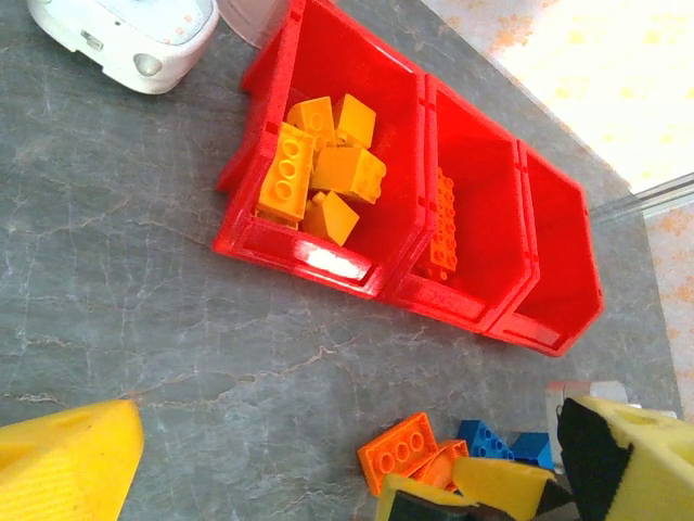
Gripper-frame vertical error to the white alarm clock at (145, 43)?
Options: 3 inches down | 3 inches up
3 inches up
How far apart sideways are the gripper tips and the white alarm clock at (145, 43), and in what direction?
Options: 4 inches left | 4 inches right
4 inches left
Does the orange curved lego at (285, 185) lie on the left-hand or right-hand side of the gripper?
Options: left | right
left
Measure how far the orange block at (406, 445) is from the gripper's fingertips.
Options: 5 inches | 9 inches
9 inches
